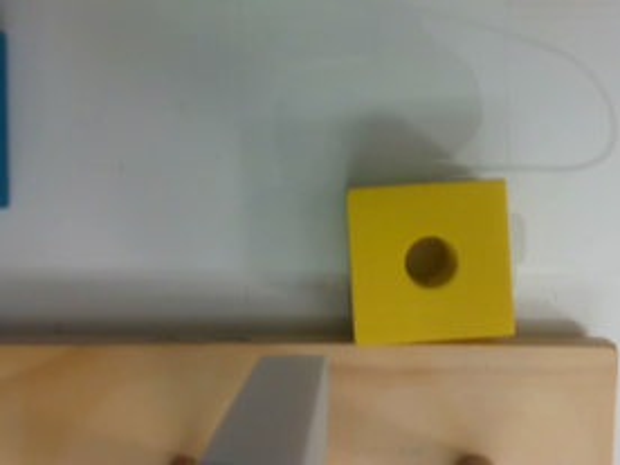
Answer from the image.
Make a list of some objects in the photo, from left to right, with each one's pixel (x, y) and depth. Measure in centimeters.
yellow square block: [430, 261]; 23.7 cm
wooden peg board: [508, 403]; 22.8 cm

